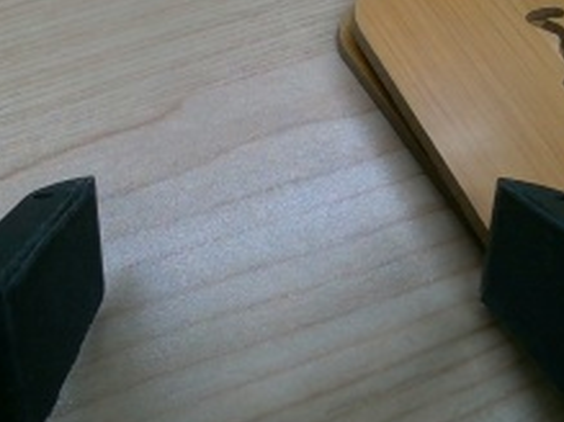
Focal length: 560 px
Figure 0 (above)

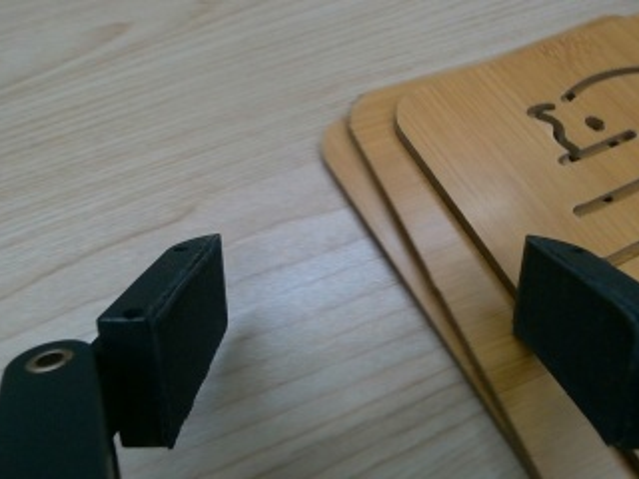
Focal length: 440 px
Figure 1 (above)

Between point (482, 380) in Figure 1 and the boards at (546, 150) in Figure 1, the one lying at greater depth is the boards at (546, 150) in Figure 1.
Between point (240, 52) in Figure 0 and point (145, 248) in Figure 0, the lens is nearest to point (145, 248) in Figure 0.
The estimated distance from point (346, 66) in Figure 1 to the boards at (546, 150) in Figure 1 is 0.07 meters.
